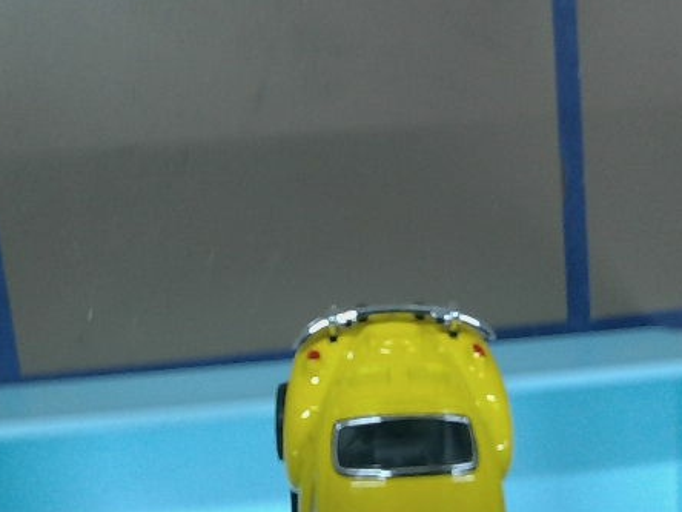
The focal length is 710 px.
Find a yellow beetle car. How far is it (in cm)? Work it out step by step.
Position in the image: (393, 423)
Edge pixels: (294, 502), (503, 502)
Apparent span = 503 - 294 = 209 px
True span ≈ 4.1 cm
Distance from the camera = focal length · true span / apparent span = 710 · 4.1 / 209 = 13.9 cm
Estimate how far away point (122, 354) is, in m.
0.295
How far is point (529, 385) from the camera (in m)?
0.207
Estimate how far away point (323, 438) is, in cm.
13.5
